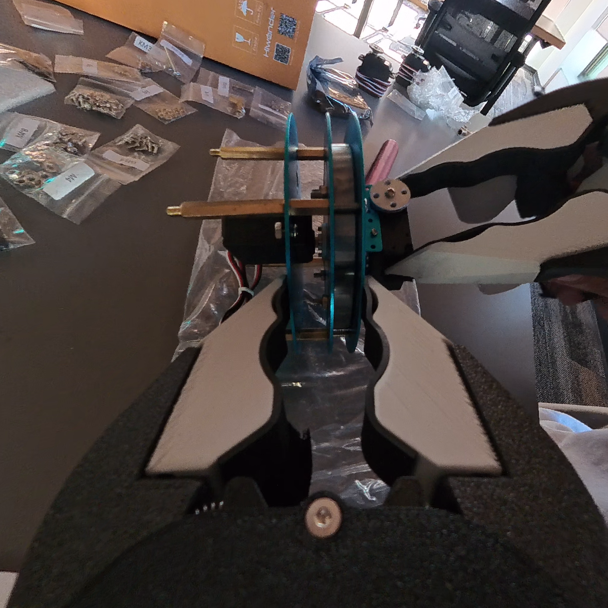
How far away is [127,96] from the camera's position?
288mm

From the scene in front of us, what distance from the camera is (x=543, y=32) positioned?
158.1 cm

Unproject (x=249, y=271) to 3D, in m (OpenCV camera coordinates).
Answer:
(-0.035, -0.021, 0.216)

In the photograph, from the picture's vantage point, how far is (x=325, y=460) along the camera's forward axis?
0.566ft

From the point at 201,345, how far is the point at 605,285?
186 mm

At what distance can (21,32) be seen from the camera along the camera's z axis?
0.295 meters

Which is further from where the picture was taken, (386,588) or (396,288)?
(396,288)

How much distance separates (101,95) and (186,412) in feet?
1.011

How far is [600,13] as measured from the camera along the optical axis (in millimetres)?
3552

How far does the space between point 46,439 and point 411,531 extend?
0.165 metres

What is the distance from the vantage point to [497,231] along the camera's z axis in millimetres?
132

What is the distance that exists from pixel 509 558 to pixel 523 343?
28.2 centimetres

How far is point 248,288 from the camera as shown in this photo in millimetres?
198

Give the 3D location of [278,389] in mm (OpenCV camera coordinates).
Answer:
(-6, 21, 80)

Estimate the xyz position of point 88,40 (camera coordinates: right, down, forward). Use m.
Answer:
(-0.197, -0.242, 0.319)

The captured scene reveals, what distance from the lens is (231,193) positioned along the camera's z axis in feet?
0.862

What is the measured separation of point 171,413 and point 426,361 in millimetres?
65

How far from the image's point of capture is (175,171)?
0.259 m

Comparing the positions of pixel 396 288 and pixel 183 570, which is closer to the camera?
pixel 183 570
